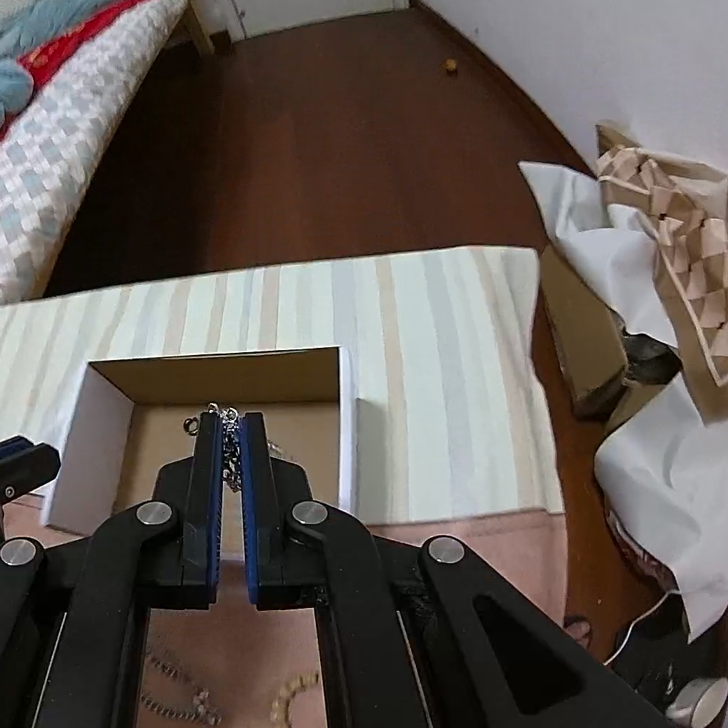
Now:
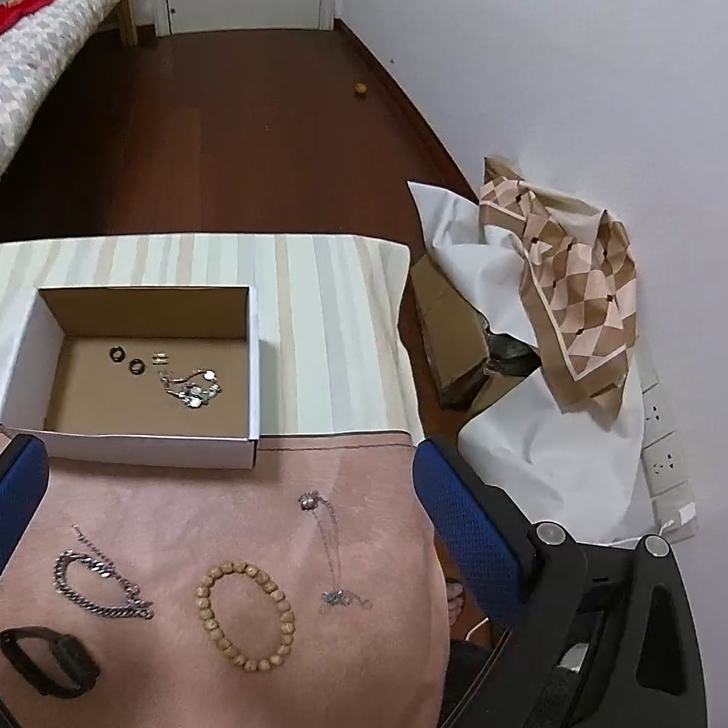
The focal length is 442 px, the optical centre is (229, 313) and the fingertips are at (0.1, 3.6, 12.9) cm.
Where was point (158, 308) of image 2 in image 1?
[234, 373]
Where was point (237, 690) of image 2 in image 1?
out of view
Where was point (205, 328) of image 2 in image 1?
[293, 391]
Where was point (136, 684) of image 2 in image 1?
out of view
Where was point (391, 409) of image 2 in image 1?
[524, 478]
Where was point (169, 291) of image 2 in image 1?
[242, 358]
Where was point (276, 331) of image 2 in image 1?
[382, 384]
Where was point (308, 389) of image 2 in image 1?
[422, 459]
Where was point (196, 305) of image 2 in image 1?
[278, 369]
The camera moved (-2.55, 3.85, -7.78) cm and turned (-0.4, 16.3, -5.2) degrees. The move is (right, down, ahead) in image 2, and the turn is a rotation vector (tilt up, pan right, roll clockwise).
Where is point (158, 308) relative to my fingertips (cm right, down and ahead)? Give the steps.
Same point in image 1: (234, 373)
Lens distortion: small
With the camera's turn undone = (234, 373) rotated by (0.4, -16.3, 5.2) degrees = (100, 367)
Parallax in y = 367 - 308 = 59 px
Pixels from centre = 367 - 313 = 54 px
Depth = (focal length * move down - pixels from centre * move ahead) / parallax = (442 * 3.85 - 54 * (-7.78)) / 59 = (1701.7 - (-420.12)) / 59 = 2121.82 / 59 = 36.0 cm
Right of the camera = (x - centre x) * depth / focal length = (158 - 229) * 36.0 / 442 = -5.8 cm
Down from the camera = (y - centre y) * depth / focal length = (308 - 313) * 36.0 / 442 = -0.4 cm
Offset = (right, down, depth) - fingertips = (-5.8, -0.4, 36.0) - (0.1, 3.6, 12.9) = (-5.9, -4.0, 23.1) cm
If I closed now, would that point be between the fingertips? no
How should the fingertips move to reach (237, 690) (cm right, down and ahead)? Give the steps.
Same point in image 1: out of view, so can't triangulate
Estimated depth: about 22.1 cm
Right of the camera: about 0.5 cm
Down from the camera: about 26.0 cm
Offset = (right, down, depth) - fingertips = (0.5, 26.0, 22.1) - (0.1, 3.6, 12.9) = (0.4, 22.4, 9.2) cm
If I closed now, would that point be between the fingertips? no
